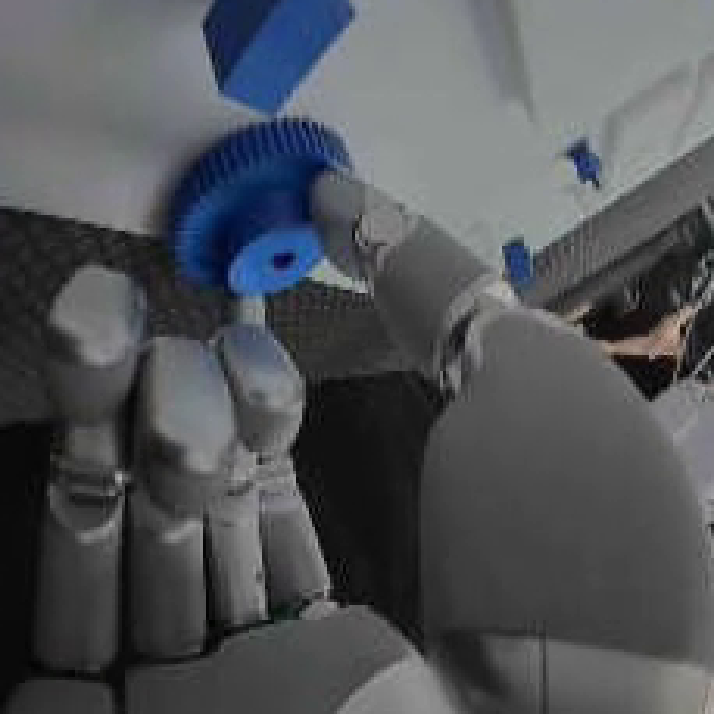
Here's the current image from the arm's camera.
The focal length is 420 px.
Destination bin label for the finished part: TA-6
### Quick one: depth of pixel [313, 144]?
around 4.2 in

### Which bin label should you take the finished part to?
TA-6

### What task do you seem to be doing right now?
Grasping a part by hand

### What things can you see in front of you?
I can see my grey robotic hand, a blue gear, a blue block, two small blue pieces and a pale surface.

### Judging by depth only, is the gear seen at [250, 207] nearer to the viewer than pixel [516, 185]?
yes

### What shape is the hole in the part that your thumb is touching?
The hole is small and round.

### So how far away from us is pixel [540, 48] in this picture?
around 4.5 in

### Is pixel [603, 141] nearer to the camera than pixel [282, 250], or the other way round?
pixel [282, 250]

